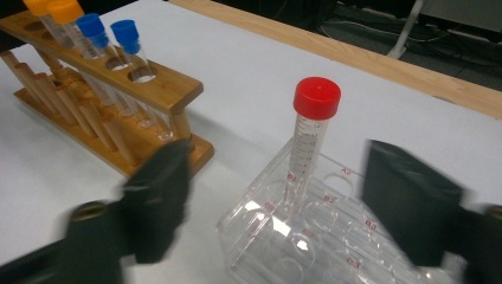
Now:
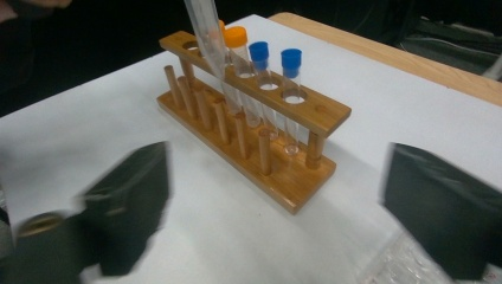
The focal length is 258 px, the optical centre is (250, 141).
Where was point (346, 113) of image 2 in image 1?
[195, 87]
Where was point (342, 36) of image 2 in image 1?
[243, 16]
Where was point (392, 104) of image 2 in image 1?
[280, 80]
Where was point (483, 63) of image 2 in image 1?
[389, 42]
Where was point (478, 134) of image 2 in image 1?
[353, 101]
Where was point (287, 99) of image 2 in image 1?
[138, 80]
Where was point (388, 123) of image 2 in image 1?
[274, 98]
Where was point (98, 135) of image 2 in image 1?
out of view
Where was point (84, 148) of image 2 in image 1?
out of view
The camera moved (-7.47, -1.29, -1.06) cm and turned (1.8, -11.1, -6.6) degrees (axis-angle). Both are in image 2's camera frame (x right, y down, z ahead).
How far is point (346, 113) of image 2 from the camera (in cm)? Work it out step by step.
In image 1: (195, 87)
Lens distortion: small
With the camera's turn undone = (195, 87) rotated by (-1.8, 11.1, 6.6) degrees = (252, 93)
Disparity in x = 252 - 346 = -94 px
Pixels from centre = 252 - 250 = 2 px
Depth = (focal length · move right - pixels from centre · move ahead) / disparity = (258 · (-7.47) - 2 · (-1.06)) / (-94) = (-1927.26 - (-2.12)) / (-94) = -1925.14 / (-94) = 20.5 cm
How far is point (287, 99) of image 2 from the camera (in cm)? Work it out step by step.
In image 1: (138, 80)
Lens distortion: small
With the camera's turn undone = (138, 80) rotated by (-1.8, 11.1, 6.6) degrees = (201, 83)
Disparity in x = 201 - 287 = -86 px
Pixels from centre = 201 - 250 = -49 px
Depth = (focal length · move right - pixels from centre · move ahead) / disparity = (258 · (-7.47) - (-49) · (-1.06)) / (-86) = (-1927.26 - 51.94) / (-86) = -1979.2 / (-86) = 23.0 cm
